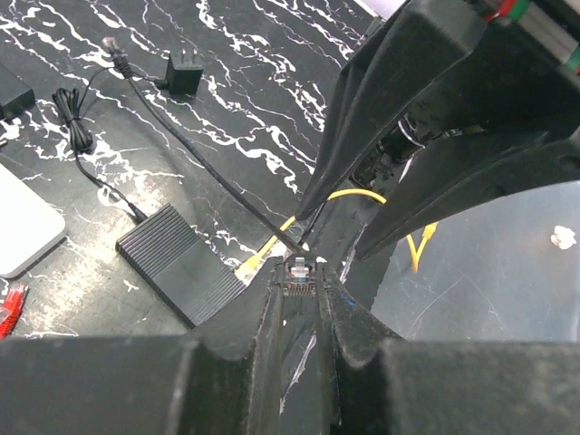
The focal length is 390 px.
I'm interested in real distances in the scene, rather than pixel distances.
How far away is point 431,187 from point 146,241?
304 millimetres

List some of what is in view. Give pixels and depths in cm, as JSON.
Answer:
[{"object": "flat black switch", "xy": [178, 262], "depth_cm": 39.8}]

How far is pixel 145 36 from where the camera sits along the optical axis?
49.5 cm

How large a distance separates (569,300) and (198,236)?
64.6 centimetres

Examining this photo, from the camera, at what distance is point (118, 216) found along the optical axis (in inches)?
16.32

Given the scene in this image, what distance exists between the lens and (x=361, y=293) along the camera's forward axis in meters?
0.498

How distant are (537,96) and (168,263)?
1.138 feet

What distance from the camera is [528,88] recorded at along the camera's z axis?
0.405 feet

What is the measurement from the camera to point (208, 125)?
0.490 m

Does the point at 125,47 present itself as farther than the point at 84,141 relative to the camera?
Yes

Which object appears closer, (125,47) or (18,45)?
(18,45)

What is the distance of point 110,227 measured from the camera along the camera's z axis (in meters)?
0.408

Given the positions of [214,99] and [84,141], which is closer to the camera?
[84,141]

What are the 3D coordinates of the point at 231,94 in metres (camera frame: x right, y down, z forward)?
(-0.076, -0.161, 0.518)

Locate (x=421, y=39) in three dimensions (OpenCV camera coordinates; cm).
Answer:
(3.8, -5.1, 11.1)

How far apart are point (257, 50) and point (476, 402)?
59.0 cm

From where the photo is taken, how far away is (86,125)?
1.419 ft

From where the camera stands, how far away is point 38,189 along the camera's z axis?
39.4cm
